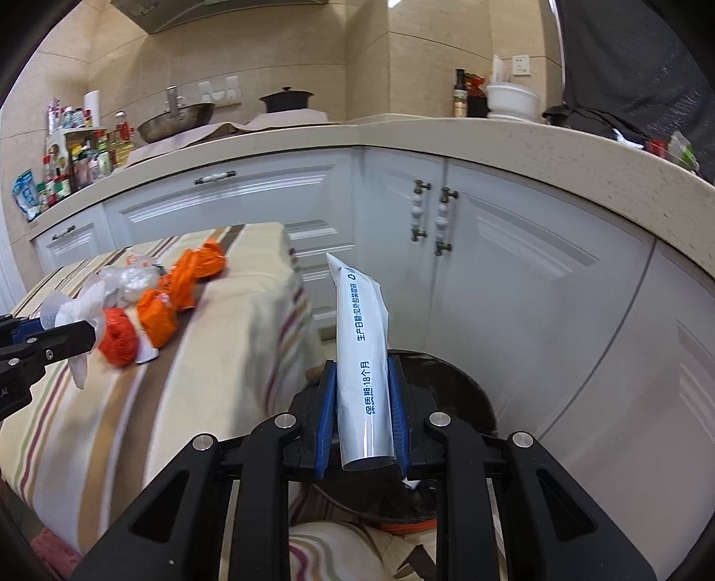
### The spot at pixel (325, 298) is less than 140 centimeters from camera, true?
Yes

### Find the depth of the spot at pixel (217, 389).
16.3 centimeters

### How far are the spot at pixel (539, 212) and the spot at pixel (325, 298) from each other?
77.8 centimeters

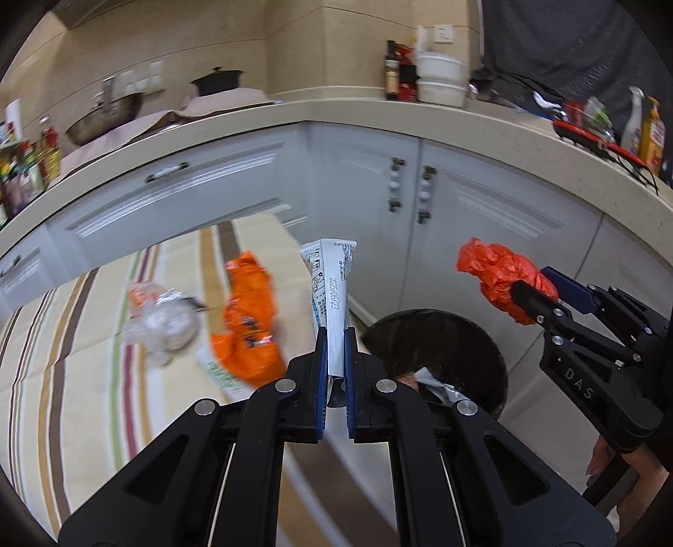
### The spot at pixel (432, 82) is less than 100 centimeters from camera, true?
Yes

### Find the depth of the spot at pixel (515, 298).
14.9 centimeters

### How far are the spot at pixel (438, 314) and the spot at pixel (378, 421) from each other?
43.6 centimeters

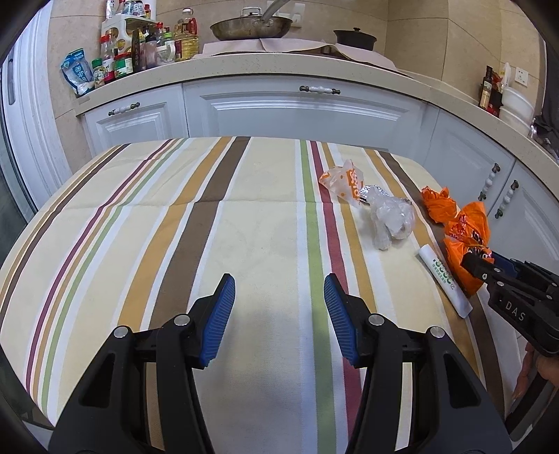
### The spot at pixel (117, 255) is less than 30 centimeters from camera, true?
Yes

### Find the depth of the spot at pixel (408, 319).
14.4 centimeters

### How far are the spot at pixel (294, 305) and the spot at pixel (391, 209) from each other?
12.4 centimeters

